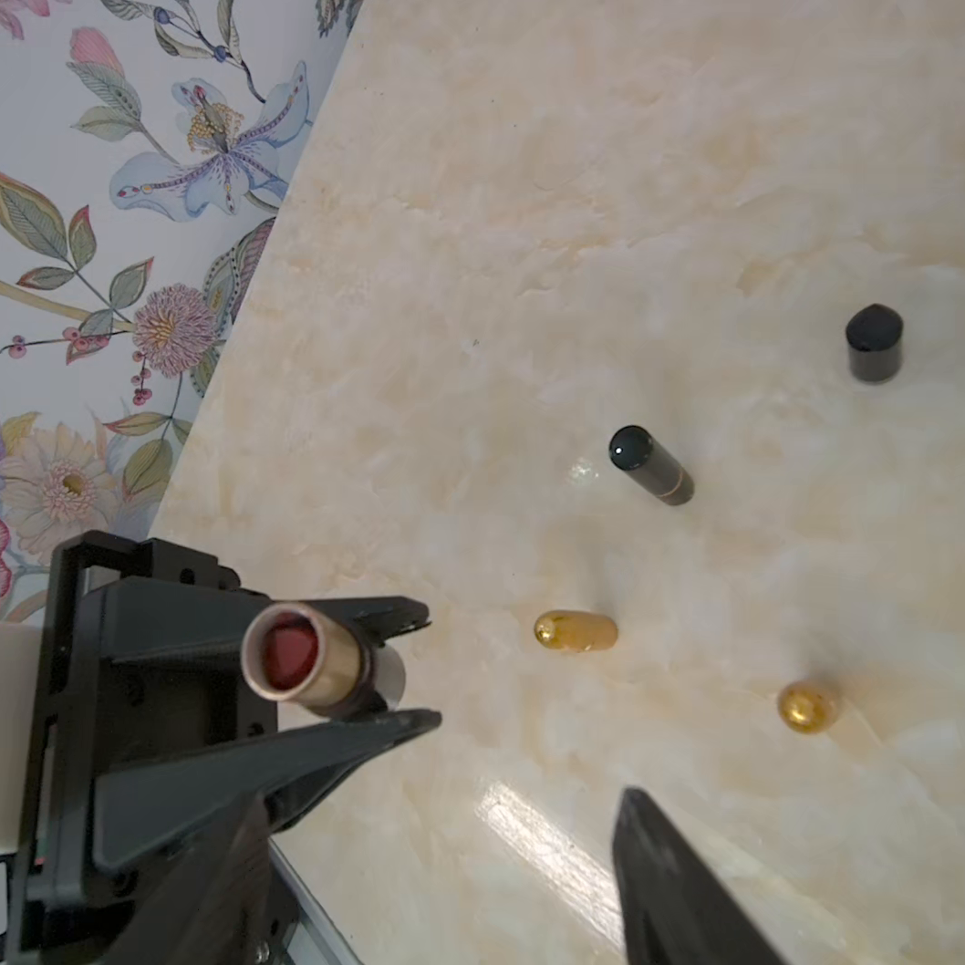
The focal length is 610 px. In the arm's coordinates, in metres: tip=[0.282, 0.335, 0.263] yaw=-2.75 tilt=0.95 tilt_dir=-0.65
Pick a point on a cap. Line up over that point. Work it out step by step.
Cap: at (875, 344)
Going straight down, the gripper lands at: (745, 747)
Offset right in the picture ≈ 0.080 m
Offset up in the picture ≈ 0.153 m
Picture right, in the arm's axes = (cos(yaw), sin(yaw)) = (cos(-2.75), sin(-2.75)) = (-0.924, -0.382)
Picture up, in the arm's axes = (-sin(yaw), cos(yaw)) = (0.382, -0.924)
Move = offset right × picture right + offset up × picture up = 0.080 × (-0.924, -0.382) + 0.153 × (0.382, -0.924) = (-0.015, -0.172) m
Target = tip + move = (0.282, 0.335) + (-0.015, -0.172) = (0.267, 0.163) m
Distance to move = √((-0.015)² + (-0.172)²) = 0.173 m
Lined up before moving (within 0.02 m)? 0.173 ≥ 0.02, so no
